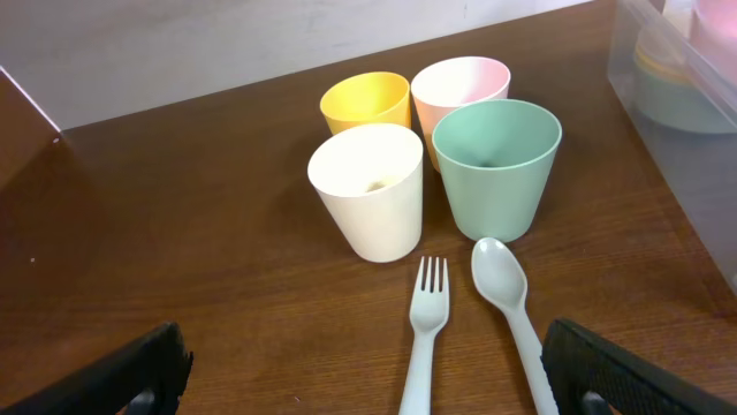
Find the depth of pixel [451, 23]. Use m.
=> approx. 0.556 metres
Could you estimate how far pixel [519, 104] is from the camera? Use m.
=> approx. 0.252 metres
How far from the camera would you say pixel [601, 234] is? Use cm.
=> approx. 26.3 centimetres
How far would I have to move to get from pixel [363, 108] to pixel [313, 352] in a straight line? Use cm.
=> approx. 21.6 centimetres
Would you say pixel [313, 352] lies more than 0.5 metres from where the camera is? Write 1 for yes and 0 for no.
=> 0
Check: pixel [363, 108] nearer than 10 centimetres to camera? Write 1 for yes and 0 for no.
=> 0
